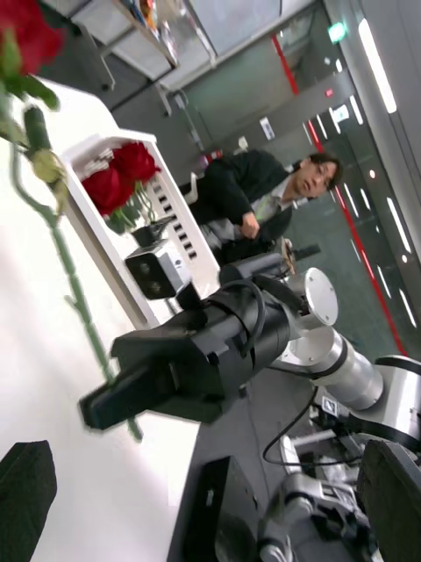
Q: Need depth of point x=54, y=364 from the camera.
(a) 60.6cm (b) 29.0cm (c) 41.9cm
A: c
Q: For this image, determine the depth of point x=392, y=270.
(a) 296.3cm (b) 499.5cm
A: b
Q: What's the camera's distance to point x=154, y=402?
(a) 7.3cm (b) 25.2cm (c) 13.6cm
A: b
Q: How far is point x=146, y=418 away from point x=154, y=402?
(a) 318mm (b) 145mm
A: a
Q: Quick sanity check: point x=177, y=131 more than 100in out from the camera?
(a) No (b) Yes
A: b
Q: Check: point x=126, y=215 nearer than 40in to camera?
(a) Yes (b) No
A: a
